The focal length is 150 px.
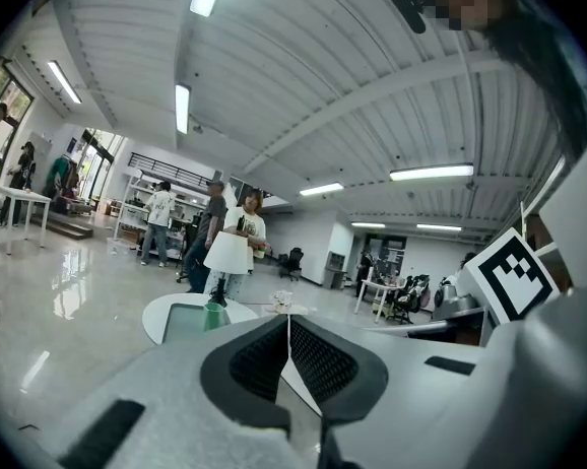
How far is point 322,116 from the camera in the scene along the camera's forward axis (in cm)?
176.5

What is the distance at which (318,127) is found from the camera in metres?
1.961

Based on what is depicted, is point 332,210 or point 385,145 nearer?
point 385,145

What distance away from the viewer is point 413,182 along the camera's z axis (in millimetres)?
2553

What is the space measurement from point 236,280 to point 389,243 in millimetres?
5778

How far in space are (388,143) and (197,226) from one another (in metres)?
3.226

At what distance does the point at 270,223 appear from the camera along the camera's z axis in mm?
6400

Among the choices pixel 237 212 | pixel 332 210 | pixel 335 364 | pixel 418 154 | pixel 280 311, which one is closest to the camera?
pixel 335 364

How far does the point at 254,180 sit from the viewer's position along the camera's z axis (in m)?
4.418

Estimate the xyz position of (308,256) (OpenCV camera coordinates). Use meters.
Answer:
(0.525, 0.775, 5.388)

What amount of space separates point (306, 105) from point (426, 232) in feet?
18.393

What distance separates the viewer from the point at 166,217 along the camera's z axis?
91.83 inches

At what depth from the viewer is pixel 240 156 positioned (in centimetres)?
349.4

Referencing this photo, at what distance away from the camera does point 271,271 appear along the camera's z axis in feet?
16.824

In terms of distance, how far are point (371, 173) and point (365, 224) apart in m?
2.582

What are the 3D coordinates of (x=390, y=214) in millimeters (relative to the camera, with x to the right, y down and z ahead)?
(3185, -668, 4590)

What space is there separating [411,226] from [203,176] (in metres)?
7.041

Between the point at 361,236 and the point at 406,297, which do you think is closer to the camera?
the point at 406,297

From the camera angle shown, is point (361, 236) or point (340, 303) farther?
point (361, 236)

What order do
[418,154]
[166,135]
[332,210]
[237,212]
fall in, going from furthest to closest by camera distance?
1. [332,210]
2. [166,135]
3. [418,154]
4. [237,212]

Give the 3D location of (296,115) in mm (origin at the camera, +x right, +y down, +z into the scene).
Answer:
(50, -1761, 1950)

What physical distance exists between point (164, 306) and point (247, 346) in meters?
0.687

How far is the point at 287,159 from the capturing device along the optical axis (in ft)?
10.554
